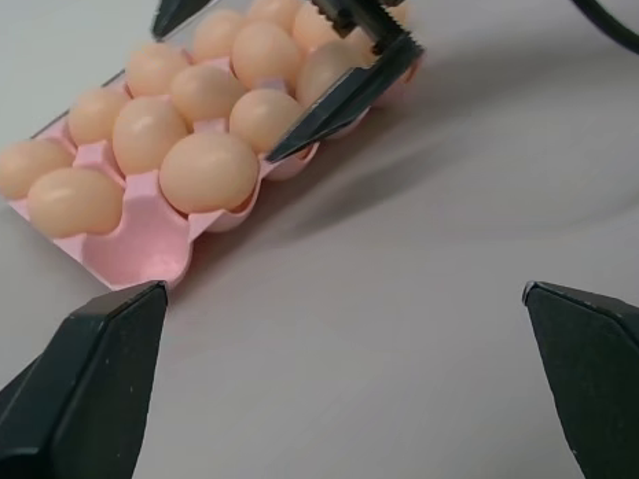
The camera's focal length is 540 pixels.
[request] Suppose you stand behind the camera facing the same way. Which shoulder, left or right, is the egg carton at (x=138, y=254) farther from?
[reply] right
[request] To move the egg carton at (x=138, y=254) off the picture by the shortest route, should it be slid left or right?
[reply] left
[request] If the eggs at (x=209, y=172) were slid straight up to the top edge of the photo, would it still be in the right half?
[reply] no
